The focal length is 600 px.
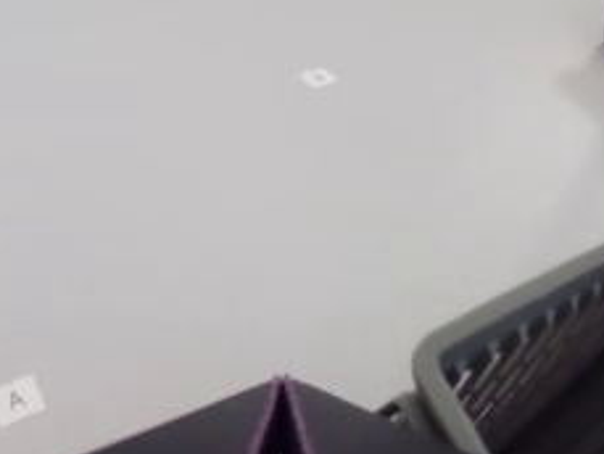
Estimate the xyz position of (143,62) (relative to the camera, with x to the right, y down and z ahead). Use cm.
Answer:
(-8.8, -9.3, 31.9)

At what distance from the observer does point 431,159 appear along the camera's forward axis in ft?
0.978

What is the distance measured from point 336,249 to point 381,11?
227 mm

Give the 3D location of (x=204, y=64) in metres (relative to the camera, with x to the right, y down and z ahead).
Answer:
(-0.054, -0.091, 0.325)

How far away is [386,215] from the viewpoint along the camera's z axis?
0.267m

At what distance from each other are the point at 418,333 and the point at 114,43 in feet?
0.781

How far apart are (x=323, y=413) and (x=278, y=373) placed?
126mm

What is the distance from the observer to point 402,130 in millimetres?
311

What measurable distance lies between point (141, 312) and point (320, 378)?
7.0 centimetres

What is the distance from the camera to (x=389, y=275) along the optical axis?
0.244m

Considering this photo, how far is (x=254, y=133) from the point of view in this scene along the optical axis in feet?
0.953

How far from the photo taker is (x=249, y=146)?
0.931ft

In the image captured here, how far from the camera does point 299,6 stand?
390 millimetres

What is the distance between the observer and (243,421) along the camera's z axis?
0.079m

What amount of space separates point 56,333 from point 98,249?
0.042m

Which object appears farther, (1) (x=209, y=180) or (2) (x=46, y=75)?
(2) (x=46, y=75)

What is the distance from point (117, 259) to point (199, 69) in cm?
13.8

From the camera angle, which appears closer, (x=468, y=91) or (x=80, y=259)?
(x=80, y=259)

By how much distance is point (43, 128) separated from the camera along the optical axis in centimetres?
27.2

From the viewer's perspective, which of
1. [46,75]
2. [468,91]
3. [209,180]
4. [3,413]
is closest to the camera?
[3,413]

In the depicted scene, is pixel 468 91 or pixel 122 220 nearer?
pixel 122 220

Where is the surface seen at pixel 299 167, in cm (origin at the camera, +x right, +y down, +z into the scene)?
(-0.1, -2.8, 27.9)

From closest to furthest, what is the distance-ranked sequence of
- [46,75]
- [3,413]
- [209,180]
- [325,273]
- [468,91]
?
[3,413] → [325,273] → [209,180] → [46,75] → [468,91]
